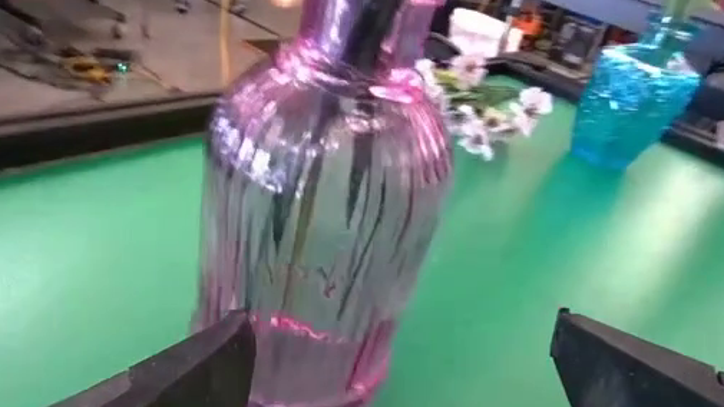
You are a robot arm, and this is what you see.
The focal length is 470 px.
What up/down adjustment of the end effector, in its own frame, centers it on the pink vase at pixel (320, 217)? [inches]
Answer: up 1.0 inches
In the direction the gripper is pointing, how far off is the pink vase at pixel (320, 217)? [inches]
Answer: approx. 0.3 inches
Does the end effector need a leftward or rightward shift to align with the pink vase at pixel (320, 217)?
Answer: left
